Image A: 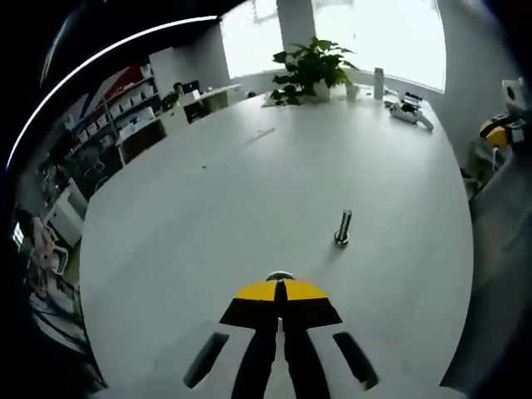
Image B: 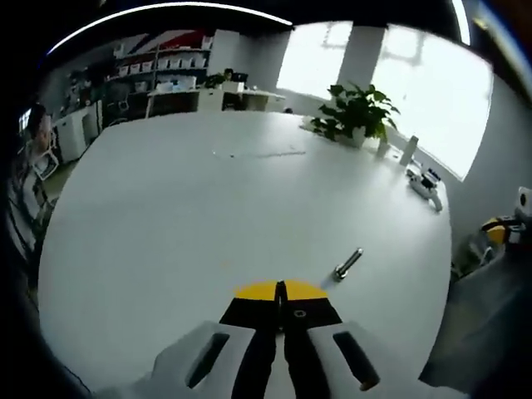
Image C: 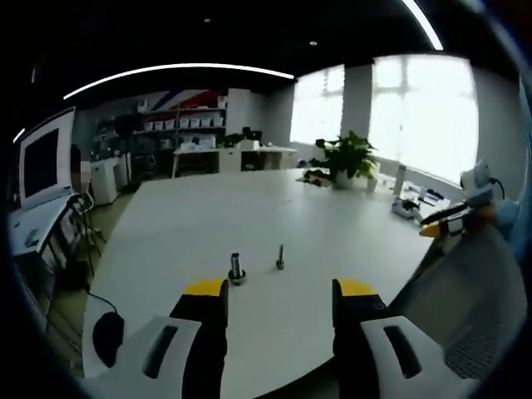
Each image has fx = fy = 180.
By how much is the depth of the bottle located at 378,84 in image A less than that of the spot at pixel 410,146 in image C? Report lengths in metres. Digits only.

1.099

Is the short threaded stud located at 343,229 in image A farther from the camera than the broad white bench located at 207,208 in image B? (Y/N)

N

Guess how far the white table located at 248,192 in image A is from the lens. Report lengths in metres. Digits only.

0.313

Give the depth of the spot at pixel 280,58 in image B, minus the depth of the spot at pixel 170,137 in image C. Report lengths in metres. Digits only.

-1.006

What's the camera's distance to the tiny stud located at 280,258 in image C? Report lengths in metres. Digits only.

0.372

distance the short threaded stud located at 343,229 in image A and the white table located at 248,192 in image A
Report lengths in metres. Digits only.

0.183

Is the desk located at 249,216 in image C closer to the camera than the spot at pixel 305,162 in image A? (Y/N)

N

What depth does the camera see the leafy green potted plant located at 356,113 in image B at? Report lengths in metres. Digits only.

0.725

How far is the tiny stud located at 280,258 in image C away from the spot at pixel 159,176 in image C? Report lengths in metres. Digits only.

4.931

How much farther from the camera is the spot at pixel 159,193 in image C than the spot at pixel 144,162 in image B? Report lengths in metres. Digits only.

0.437

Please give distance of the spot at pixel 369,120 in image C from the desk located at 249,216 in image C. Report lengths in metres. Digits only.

2.794

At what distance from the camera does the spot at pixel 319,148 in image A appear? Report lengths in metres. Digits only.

0.397

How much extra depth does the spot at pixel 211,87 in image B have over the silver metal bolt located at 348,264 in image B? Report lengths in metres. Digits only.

2.348

